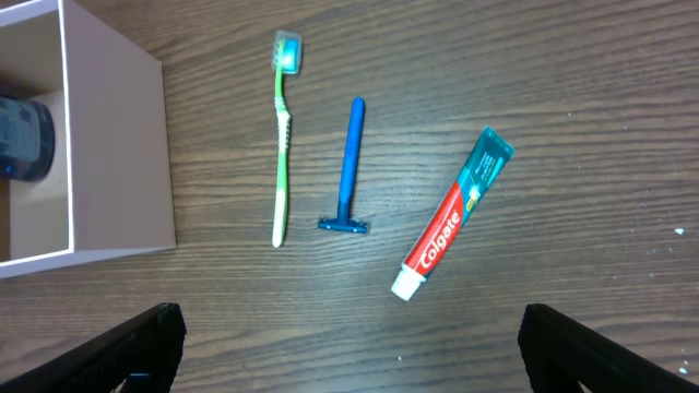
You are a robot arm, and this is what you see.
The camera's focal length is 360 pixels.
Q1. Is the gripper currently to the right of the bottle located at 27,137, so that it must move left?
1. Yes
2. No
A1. 1

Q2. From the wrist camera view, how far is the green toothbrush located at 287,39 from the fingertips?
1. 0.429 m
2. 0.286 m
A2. 2

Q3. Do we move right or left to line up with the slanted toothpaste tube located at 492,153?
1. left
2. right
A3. 2

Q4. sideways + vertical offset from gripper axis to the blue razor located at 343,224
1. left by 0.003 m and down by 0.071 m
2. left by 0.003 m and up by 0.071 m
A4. 1

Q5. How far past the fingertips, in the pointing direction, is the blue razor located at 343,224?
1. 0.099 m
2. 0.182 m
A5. 2

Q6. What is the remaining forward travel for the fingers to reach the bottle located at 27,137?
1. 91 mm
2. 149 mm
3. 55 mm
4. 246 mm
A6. 4

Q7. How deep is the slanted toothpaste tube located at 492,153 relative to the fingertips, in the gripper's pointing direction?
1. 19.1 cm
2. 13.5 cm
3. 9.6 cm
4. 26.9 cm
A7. 1

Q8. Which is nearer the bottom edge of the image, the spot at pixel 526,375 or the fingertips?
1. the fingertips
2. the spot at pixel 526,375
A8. 2

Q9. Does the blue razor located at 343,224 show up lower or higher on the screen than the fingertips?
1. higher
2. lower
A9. 1

